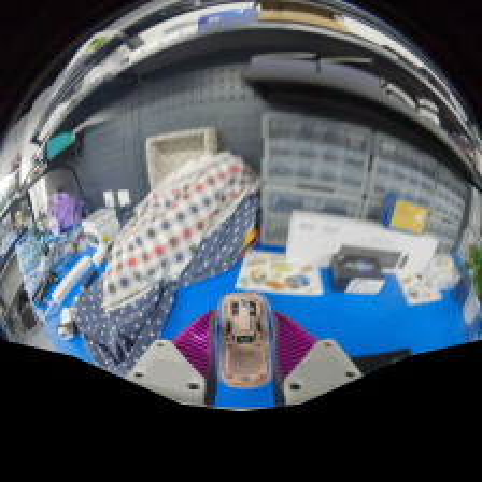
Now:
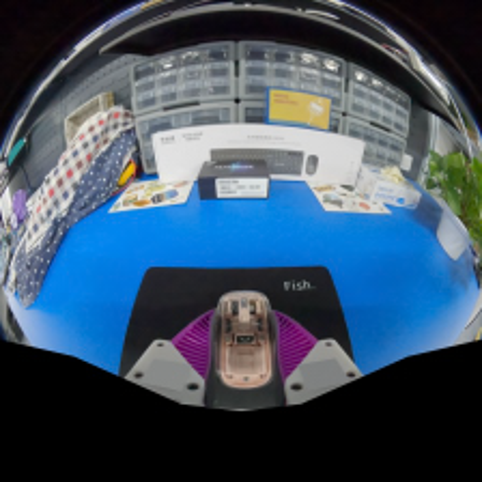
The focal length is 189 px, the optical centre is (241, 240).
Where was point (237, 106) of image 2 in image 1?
[364, 202]
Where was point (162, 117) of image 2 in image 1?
[295, 194]
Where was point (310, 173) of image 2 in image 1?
[400, 267]
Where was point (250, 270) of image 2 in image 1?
[378, 356]
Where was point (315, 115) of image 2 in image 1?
[416, 223]
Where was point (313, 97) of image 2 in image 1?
[419, 209]
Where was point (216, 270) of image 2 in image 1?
[360, 358]
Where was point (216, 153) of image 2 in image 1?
[345, 249]
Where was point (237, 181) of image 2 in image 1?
[365, 283]
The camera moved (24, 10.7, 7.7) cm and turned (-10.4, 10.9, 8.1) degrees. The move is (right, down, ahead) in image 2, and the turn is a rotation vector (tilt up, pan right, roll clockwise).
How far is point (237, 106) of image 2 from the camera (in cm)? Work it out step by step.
In image 1: (364, 202)
Lens distortion: too large to triangulate
Depth ≈ 38.2 cm
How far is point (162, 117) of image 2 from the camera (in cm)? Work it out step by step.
In image 1: (295, 194)
Lens distortion: too large to triangulate
Depth ≈ 38.9 cm
